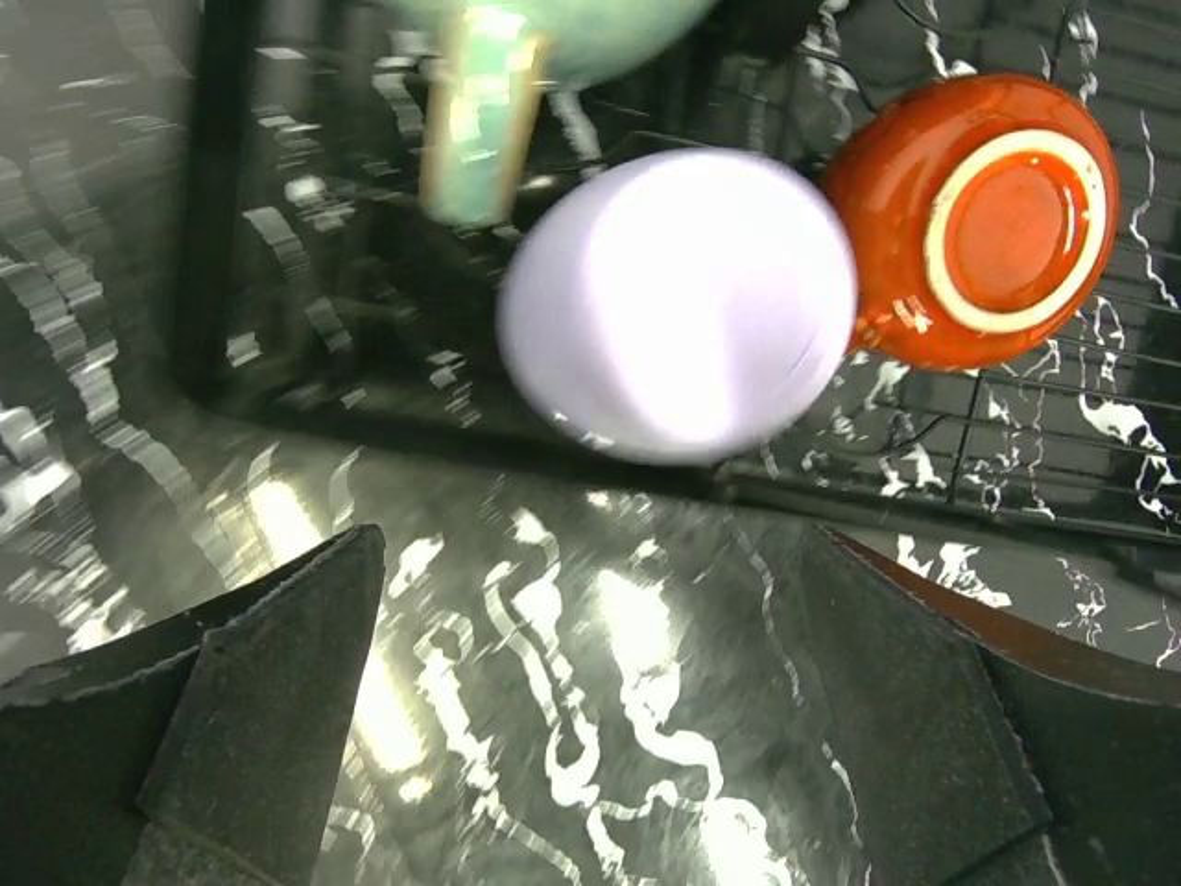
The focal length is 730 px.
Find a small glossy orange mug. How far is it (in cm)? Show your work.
Location: (973, 194)
Edge pixels: (953, 80), (1002, 360)
Span in pixels = sqrt((1002 - 953)**2 + (360 - 80)**2) = 284 px
True span ~ 7.7 cm
Distance from the camera = focal length * true span / span in pixels = 730 * 7.7 / 284 = 19.8 cm
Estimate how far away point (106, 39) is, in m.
0.223
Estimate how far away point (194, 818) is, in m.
0.080
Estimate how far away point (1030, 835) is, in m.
0.071
